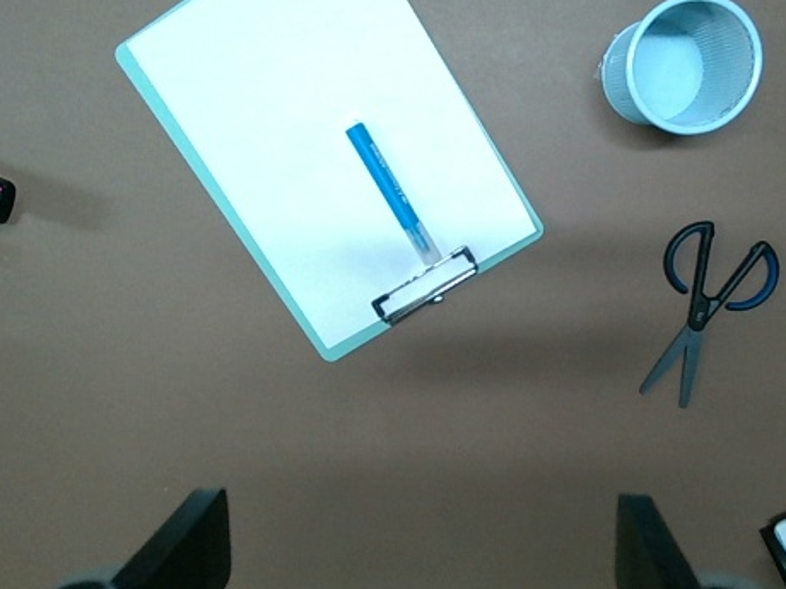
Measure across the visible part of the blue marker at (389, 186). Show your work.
Actual span ~ 12.9 cm
Opposite edges: (353, 126), (434, 262)
Span in the image = sqrt((434 - 353)**2 + (262 - 126)**2) = 158 px
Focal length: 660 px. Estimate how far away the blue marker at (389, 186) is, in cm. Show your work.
Distance = focal length * actual span / span in the image = 660 * 12.9 / 158 = 53.9 cm
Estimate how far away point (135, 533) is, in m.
0.61
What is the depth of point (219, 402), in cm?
58.7
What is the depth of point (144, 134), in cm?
54.0
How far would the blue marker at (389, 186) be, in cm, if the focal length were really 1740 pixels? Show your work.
Distance = focal length * actual span / span in the image = 1740 * 12.9 / 158 = 142.1 cm
